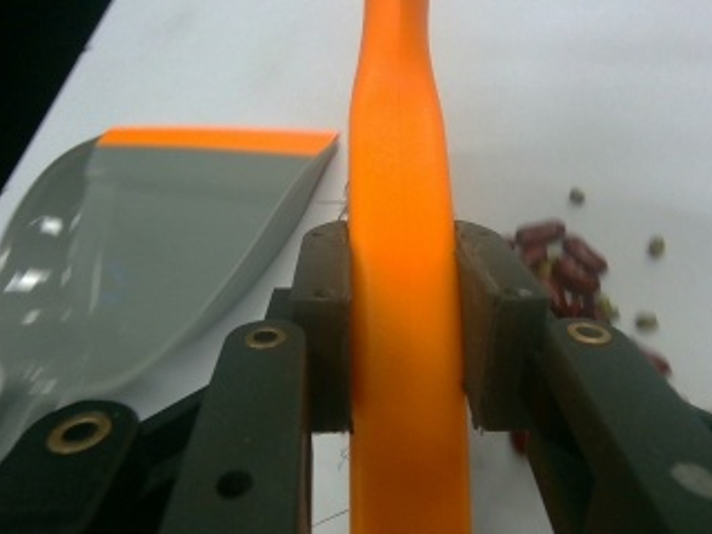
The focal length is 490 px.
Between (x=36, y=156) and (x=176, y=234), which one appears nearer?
(x=176, y=234)

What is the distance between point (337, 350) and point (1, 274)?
0.260 metres

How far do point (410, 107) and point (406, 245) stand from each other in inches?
1.09

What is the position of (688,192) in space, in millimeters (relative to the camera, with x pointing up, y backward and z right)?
(24, -154, 108)

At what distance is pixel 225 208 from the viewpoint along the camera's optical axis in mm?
238

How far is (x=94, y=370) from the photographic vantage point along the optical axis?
222 mm

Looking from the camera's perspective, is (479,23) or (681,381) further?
(479,23)

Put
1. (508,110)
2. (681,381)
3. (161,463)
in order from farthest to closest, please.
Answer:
1. (508,110)
2. (681,381)
3. (161,463)

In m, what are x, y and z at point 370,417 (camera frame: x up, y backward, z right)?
(-0.024, -0.079, 0.002)

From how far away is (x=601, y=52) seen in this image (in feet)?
0.609

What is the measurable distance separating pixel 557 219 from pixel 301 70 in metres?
0.159

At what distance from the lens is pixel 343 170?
0.722ft

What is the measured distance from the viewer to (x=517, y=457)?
148 millimetres

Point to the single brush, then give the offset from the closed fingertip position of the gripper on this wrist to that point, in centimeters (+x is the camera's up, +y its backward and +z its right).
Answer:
(403, 268), offset (0.6, 2.9, -0.2)

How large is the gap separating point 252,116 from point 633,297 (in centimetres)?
20.1

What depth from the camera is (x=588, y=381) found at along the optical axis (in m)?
0.062

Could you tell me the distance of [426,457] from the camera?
75 mm

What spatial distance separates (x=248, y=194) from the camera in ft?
0.768
